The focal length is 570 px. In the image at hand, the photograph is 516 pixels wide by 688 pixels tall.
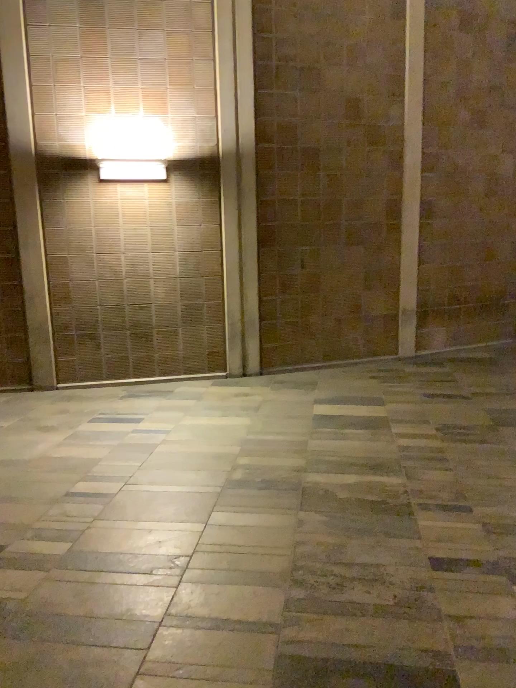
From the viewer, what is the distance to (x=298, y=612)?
2.18 m

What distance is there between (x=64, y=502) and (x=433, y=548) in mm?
1942

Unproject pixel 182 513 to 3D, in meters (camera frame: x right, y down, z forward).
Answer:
(-0.39, 0.93, 3.00)

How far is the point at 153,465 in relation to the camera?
3.65m

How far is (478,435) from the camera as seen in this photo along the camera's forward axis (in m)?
4.02

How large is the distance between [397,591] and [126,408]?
309 centimetres

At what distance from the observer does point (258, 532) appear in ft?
9.16

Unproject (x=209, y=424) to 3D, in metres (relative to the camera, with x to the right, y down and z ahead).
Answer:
(-0.37, 0.68, 4.43)

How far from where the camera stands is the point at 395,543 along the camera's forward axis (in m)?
2.65

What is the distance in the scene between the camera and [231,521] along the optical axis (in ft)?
9.52

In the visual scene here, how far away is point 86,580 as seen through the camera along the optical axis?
2.42m

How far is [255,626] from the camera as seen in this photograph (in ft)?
6.93

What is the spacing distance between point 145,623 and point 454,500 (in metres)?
1.75

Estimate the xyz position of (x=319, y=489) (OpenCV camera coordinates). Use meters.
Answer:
(0.36, 0.87, 3.25)

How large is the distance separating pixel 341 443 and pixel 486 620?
188 centimetres

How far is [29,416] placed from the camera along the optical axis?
15.3 feet

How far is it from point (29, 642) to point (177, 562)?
0.68m
